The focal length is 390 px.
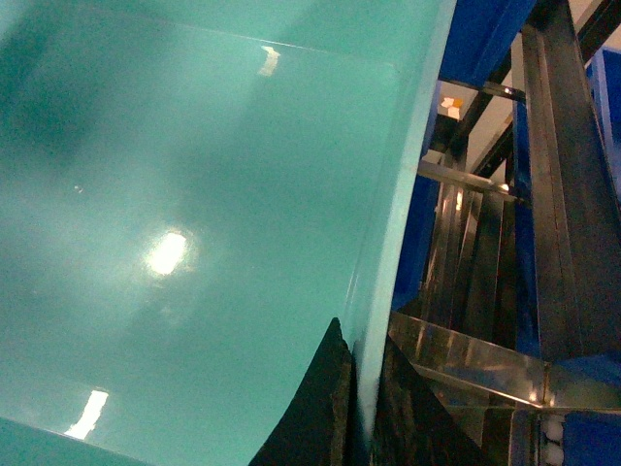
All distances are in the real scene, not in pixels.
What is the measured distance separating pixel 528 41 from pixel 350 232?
603 mm

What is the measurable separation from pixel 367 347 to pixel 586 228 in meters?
0.378

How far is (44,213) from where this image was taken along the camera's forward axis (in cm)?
19.0

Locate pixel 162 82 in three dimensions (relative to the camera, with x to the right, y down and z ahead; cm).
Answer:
(-8.3, -8.6, 20.8)

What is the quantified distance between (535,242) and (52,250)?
408 mm

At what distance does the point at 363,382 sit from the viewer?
7.7 centimetres

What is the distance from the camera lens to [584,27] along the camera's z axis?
2.061ft

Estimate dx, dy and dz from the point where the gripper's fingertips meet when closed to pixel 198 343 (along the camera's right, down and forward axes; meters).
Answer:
(-0.060, 0.021, 0.066)

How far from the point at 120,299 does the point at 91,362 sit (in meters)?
0.029

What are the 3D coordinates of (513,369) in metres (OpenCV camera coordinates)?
(0.159, 0.104, 0.314)

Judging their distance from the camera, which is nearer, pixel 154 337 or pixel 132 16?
pixel 154 337

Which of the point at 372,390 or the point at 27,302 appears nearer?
the point at 372,390

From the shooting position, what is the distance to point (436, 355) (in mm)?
310

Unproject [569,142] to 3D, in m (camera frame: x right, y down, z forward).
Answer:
(0.290, -0.115, 0.446)

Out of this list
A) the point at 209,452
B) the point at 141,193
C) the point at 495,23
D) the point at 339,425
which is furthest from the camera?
the point at 495,23

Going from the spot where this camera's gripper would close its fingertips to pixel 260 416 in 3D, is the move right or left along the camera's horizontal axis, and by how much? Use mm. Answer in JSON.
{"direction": "left", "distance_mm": 32}

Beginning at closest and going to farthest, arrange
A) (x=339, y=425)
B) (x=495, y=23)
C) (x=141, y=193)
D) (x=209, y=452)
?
(x=339, y=425)
(x=209, y=452)
(x=141, y=193)
(x=495, y=23)

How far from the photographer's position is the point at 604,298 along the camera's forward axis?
1.019 feet

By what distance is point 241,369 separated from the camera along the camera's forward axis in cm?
16.3

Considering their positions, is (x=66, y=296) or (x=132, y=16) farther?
(x=132, y=16)

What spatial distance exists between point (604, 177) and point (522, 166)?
0.466ft

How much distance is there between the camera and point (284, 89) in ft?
0.663

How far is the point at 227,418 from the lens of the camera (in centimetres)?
15.8

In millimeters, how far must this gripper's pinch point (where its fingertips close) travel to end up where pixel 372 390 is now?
25

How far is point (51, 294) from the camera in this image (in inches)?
6.97

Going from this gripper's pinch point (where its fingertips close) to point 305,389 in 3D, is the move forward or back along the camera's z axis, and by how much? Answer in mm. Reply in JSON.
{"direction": "back", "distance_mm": 28}

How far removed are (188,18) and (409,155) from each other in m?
0.186
